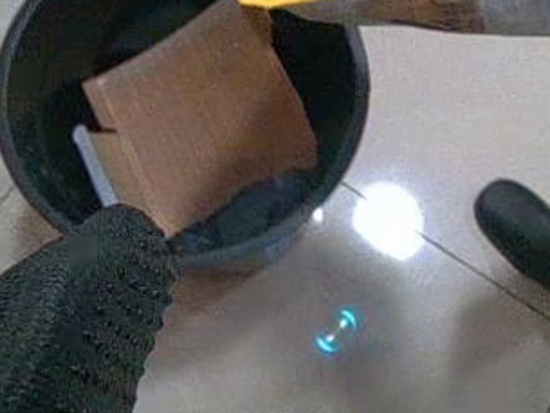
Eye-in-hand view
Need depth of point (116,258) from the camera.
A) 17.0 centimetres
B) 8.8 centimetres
B)
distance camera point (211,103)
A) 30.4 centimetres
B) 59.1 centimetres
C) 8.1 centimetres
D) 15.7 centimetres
B)
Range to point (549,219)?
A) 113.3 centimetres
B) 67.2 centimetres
B)
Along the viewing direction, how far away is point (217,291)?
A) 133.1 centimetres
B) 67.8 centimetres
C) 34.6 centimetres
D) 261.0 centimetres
B)
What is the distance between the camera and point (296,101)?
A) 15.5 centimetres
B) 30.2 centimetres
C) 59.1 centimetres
C)
